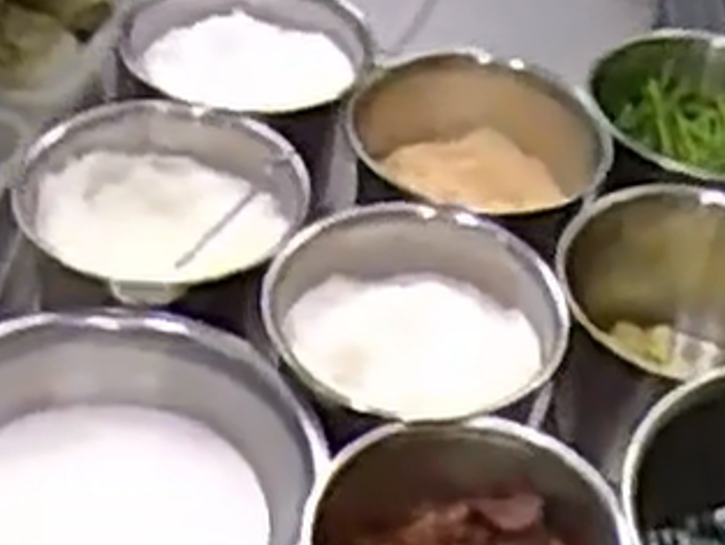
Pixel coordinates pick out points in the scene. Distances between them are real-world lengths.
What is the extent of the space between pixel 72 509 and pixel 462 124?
261mm

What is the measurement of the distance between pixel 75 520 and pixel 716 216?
313 mm

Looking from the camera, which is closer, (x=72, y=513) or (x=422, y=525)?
(x=422, y=525)

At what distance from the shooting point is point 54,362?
2.471 feet

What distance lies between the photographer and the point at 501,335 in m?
0.755

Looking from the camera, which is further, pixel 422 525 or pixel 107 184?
pixel 107 184

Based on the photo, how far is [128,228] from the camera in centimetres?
83.6

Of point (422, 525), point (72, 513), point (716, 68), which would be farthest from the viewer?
point (716, 68)

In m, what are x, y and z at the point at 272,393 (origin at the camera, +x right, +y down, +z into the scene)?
(-0.037, 0.049, 0.745)

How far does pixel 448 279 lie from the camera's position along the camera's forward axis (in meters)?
0.779

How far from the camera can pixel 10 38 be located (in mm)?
1794

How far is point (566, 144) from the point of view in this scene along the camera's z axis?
0.870m

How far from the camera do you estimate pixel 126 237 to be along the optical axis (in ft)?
2.749

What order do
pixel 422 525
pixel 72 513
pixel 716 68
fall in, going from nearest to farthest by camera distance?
1. pixel 422 525
2. pixel 72 513
3. pixel 716 68

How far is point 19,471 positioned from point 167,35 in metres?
0.236

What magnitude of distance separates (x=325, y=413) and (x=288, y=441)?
0.042m

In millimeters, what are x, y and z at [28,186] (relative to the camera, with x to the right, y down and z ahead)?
(-146, -38, 793)

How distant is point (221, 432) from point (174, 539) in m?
0.062

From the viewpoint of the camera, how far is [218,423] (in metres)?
0.752

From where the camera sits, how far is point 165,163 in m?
0.831

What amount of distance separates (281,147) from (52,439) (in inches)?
6.50

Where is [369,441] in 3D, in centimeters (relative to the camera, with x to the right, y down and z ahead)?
(0.3, 6.4, 68.9)

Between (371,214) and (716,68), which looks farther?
(716,68)
